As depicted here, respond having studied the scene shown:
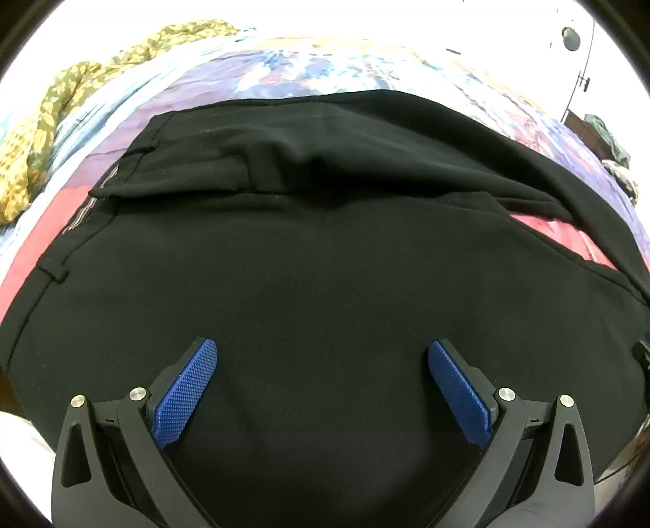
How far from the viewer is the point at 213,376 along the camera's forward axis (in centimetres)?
9.8

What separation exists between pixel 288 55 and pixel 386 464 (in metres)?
0.71

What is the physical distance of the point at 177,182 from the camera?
5.69 inches

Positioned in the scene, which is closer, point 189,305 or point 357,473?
point 357,473

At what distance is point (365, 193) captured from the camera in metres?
0.15

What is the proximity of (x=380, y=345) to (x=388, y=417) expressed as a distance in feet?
0.11

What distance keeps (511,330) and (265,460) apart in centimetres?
13.6

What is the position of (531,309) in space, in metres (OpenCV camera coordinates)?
(0.125, 0.024, 0.109)

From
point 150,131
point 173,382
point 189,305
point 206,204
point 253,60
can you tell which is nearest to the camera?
point 173,382

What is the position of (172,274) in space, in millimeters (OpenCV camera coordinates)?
(-85, 3, 125)

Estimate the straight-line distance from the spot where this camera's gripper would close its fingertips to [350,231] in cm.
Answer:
5.9

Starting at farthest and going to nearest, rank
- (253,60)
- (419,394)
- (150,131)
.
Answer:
(253,60) → (150,131) → (419,394)

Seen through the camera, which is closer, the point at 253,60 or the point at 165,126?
the point at 165,126

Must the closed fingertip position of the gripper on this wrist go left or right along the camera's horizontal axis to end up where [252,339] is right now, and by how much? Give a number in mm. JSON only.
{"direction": "left", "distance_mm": 32}

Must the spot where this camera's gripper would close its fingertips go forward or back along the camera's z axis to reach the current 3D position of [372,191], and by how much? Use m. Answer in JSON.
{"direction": "forward", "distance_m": 0.024}

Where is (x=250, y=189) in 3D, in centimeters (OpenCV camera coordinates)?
(-4.6, -5.1, 15.2)

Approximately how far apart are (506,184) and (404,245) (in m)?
0.12

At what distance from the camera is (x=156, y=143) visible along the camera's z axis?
16.8cm

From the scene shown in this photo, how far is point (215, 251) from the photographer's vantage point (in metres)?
0.13

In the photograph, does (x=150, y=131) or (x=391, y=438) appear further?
(x=150, y=131)

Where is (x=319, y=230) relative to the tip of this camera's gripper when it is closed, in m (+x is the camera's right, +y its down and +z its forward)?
(-0.001, -0.057, 0.010)

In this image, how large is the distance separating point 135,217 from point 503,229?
0.26 metres

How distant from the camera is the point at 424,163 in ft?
0.49

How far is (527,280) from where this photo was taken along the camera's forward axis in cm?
11.7

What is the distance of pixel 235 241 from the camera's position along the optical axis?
13.5 cm

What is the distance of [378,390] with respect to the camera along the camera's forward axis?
0.10m

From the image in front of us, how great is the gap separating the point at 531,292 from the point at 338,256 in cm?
12.4
